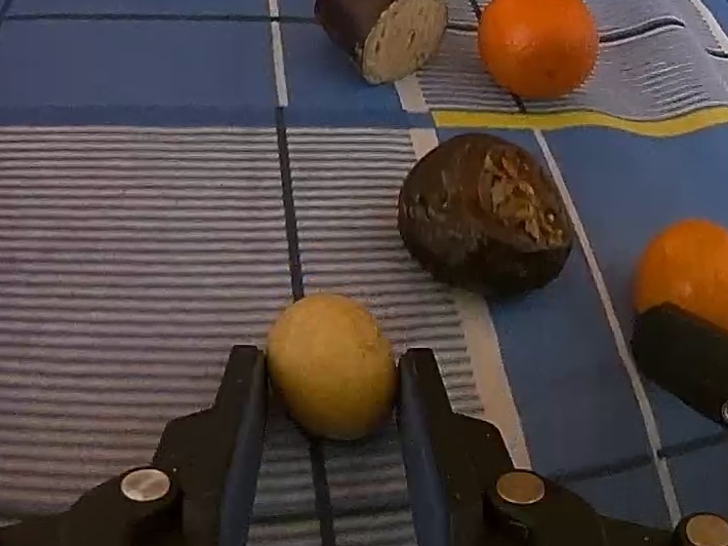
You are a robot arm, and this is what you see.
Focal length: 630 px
Next: the round yellow-brown fruit @ (330, 361) or the small orange @ (535, 41), which is closer to the camera? -> round yellow-brown fruit
How far is the small orange @ (535, 41) away from the round yellow-brown fruit @ (330, 361) in inches? Digits only. -> 4.7
check: width of the round yellow-brown fruit @ (330, 361) < 2 in? Yes or no? -> Yes
